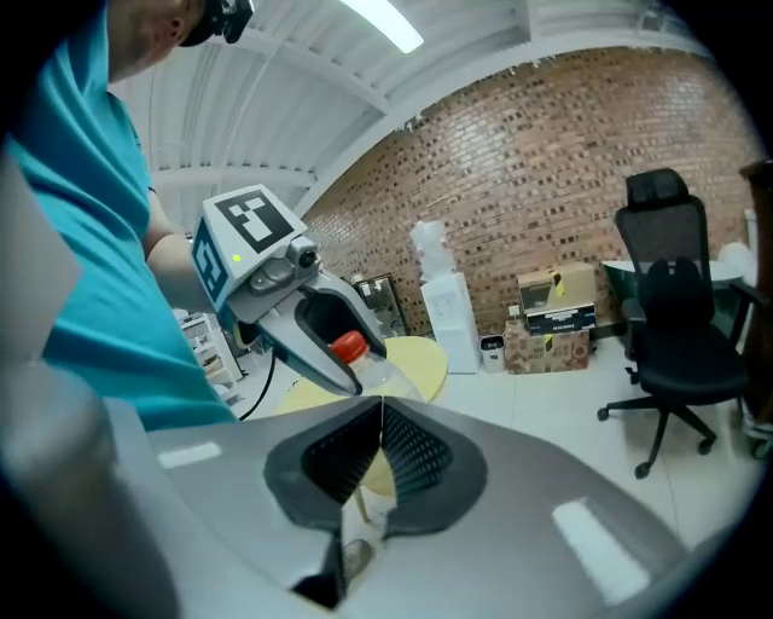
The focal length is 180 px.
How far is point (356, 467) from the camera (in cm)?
7.9
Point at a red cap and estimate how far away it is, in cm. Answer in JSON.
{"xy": [349, 346], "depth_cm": 14.5}
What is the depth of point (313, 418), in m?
0.08
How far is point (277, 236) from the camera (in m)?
0.14
